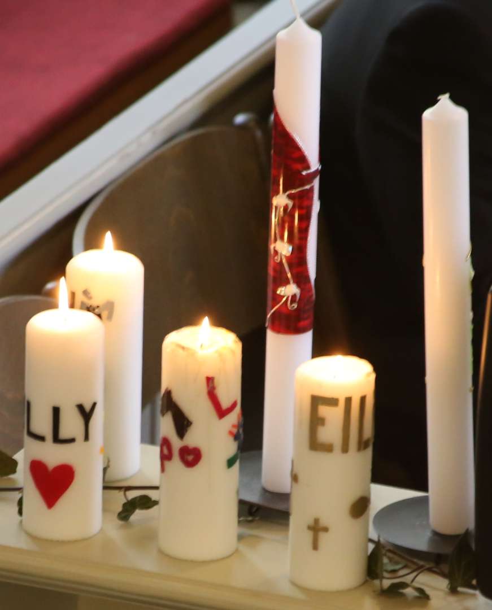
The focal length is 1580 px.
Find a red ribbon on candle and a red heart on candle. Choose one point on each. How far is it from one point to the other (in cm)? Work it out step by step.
Red ribbon on candle: pixel (288, 234), depth ~ 146.0 cm
Red heart on candle: pixel (51, 480), depth ~ 141.3 cm
Difference in the image plane ~ 30.9 cm
Depth difference = 146.0 - 141.3 = 4.7 cm
Total distance = sqrt(difference in the image plane**2 + depth difference**2) = sqrt(30.9**2 + 4.7**2) = 31.3 cm
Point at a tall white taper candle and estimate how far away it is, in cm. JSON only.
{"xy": [449, 314], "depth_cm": 138.6}
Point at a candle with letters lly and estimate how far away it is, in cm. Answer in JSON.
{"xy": [62, 422], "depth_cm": 140.5}
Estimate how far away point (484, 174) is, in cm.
212.7
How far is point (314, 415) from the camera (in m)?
1.335
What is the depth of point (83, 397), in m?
1.401
